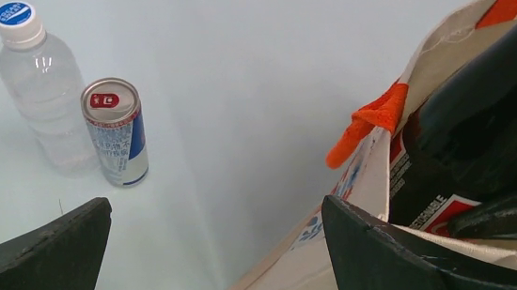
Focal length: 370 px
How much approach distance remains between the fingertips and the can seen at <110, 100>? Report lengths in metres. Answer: 0.168
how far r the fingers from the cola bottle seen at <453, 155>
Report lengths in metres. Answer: 0.111
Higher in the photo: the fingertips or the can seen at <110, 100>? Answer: the can seen at <110, 100>
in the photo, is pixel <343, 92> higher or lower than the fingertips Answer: higher
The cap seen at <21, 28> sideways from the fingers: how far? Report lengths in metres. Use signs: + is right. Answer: -0.142
